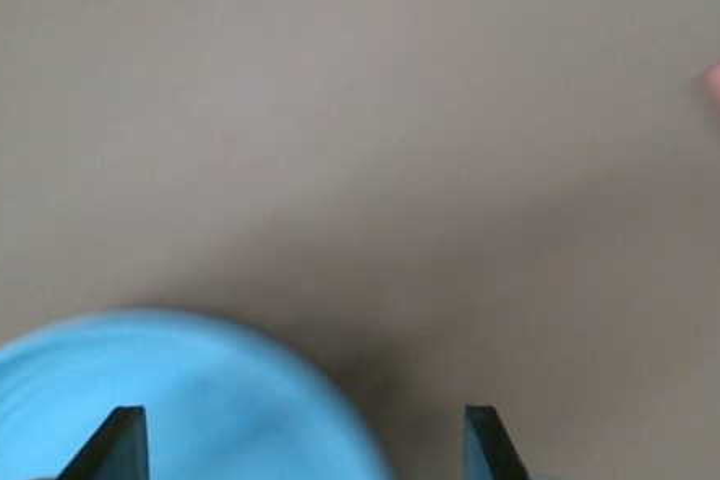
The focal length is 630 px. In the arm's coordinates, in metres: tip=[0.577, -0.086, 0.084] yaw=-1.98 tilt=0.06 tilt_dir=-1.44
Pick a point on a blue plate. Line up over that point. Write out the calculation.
Blue plate: pixel (270, 477)
Spot straight below the gripper: (308, 328)
Gap right in the picture ≈ -0.017 m
Gap up in the picture ≈ -0.058 m
Picture right, in the arm's axes = (cos(yaw), sin(yaw)) = (cos(-1.98), sin(-1.98)) = (-0.398, -0.917)
Picture up, in the arm's axes = (-sin(yaw), cos(yaw)) = (0.917, -0.398)
Move = gap right × picture right + gap up × picture up = -0.017 × (-0.398, -0.917) + (-0.058) × (0.917, -0.398) = (-0.046, 0.039) m
New position = tip + move = (0.577, -0.086) + (-0.046, 0.039) = (0.531, -0.047) m
Distance to move = √((-0.046)² + 0.039²) = 0.060 m
Lined up already (within 0.02 m)? 0.060 ≥ 0.02, so no
